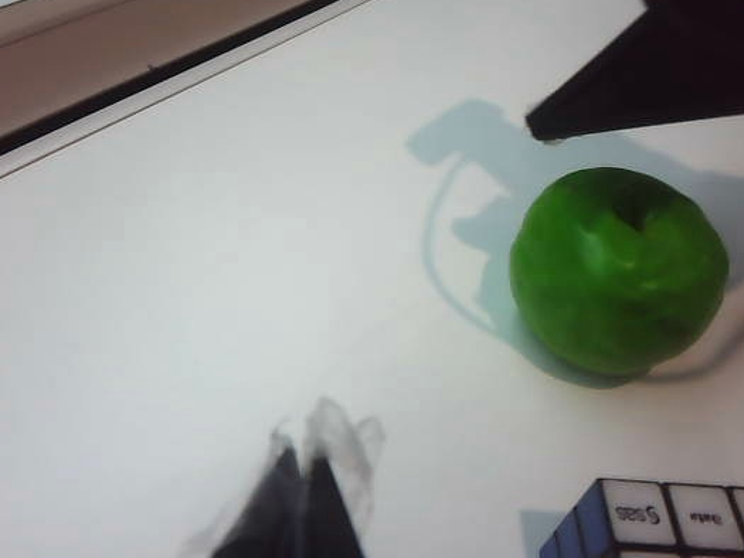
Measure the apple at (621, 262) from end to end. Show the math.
Physical size ~ 8.2 cm
Edge pixels: (570, 366), (662, 181)
Size in pixels = sqrt((662 - 570)**2 + (366 - 181)**2) = 207 px
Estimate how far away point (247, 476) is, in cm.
22.7
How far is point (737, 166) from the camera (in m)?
0.39
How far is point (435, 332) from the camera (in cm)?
27.9
